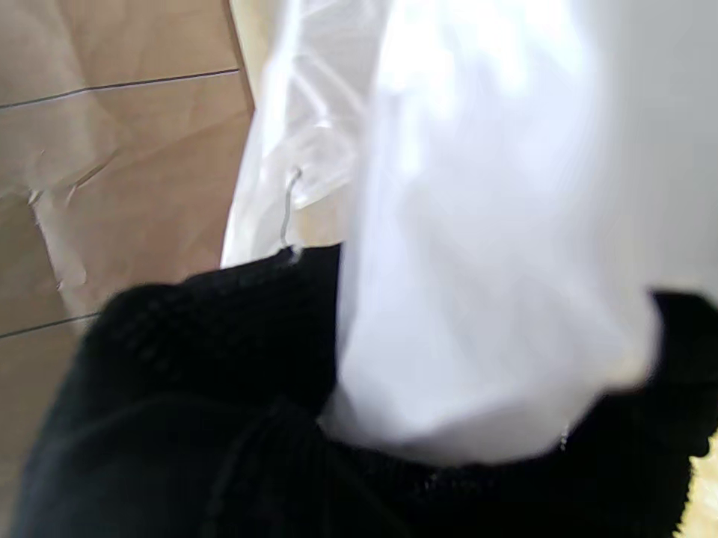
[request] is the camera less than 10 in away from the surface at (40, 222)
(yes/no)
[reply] No
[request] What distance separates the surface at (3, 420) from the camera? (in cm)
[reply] Approx. 42 cm
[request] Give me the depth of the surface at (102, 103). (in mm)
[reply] Approx. 446 mm
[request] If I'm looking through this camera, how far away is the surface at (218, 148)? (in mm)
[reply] Approx. 465 mm
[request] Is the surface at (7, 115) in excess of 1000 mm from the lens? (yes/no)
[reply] No
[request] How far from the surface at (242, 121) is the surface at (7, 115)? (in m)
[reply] Approx. 0.23 m
